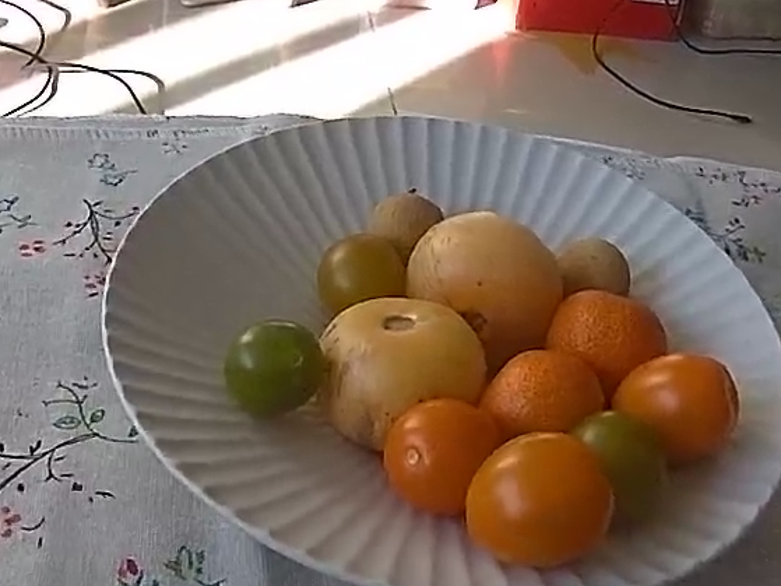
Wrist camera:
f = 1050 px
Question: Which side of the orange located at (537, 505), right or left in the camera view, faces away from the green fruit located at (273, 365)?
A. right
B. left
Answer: A. right

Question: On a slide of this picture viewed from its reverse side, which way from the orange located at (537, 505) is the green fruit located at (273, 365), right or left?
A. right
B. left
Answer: A. right

